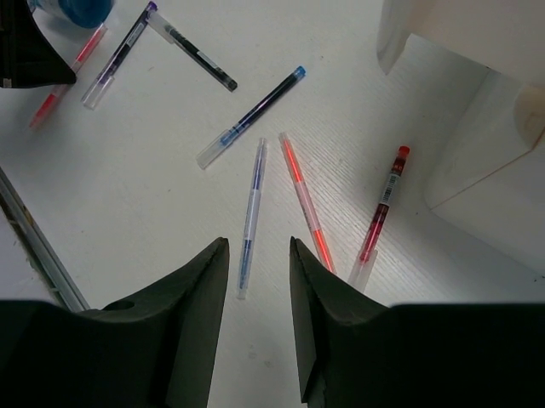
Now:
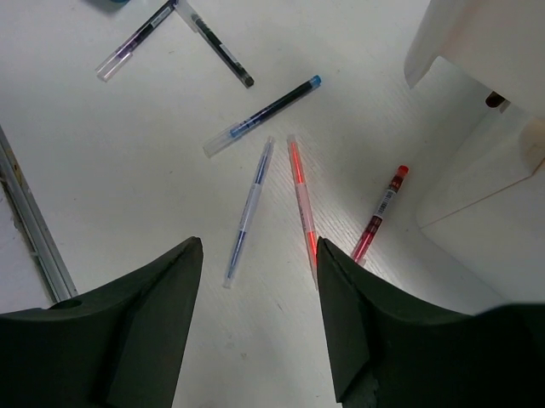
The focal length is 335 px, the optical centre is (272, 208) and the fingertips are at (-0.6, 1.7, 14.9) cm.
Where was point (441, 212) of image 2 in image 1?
[450, 191]
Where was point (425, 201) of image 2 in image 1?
[431, 180]
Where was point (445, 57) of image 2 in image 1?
[419, 34]
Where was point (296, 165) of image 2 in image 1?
[292, 163]
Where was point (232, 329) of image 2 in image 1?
[252, 339]
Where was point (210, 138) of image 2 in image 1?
[202, 149]
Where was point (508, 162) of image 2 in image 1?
[506, 137]
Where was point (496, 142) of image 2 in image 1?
[493, 114]
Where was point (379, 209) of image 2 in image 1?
[384, 196]
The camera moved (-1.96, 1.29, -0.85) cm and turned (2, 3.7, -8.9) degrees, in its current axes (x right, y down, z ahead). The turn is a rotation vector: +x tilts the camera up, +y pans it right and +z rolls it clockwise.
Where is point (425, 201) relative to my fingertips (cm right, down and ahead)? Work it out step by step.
Same point in image 1: (431, 180)
Lens distortion: small
With the camera's turn undone = (431, 180) rotated by (-2, -3.7, 8.9) degrees = (407, 215)
Disparity in x = 407 − 425 = -18 px
Pixels from centre = 407 − 272 = 135 px
Depth = (focal length × move right − pixels from centre × move ahead) / disparity = (335 × (-1.96) − 135 × (-0.85)) / (-18) = (-656.6 − (-114.75)) / (-18) = -541.85 / (-18) = 30.1 cm
Right of the camera = (x − centre x) × depth / focal length = (425 − 272) × 30.1 / 335 = 13.7 cm
Down from the camera = (y − centre y) × depth / focal length = (201 − 208) × 30.1 / 335 = -0.6 cm
From the fingertips = (right, down, depth) − fingertips = (13.7, -0.6, 30.1) − (-0.6, 1.7, 14.9) = (14.3, -2.3, 15.2) cm
Between the fingers? no
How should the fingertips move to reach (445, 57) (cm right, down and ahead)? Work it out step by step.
Same point in image 1: (419, 34)
Lens distortion: small
With the camera's turn undone = (419, 34) rotated by (-2, -3.7, 8.9) degrees = (415, 75)
Disparity in x = 415 − 445 = -30 px
Pixels from centre = 415 − 272 = 143 px
Depth = (focal length × move right − pixels from centre × move ahead) / disparity = (335 × (-1.96) − 143 × (-0.85)) / (-30) = (-656.6 − (-121.55)) / (-30) = -535.05 / (-30) = 17.8 cm
Right of the camera ≈ 9.3 cm
Down from the camera ≈ -8.2 cm
From the fingertips = (right, down, depth) − fingertips = (9.3, -8.2, 17.8) − (-0.6, 1.7, 14.9) = (9.9, -9.9, 2.9) cm
Between the fingers? no
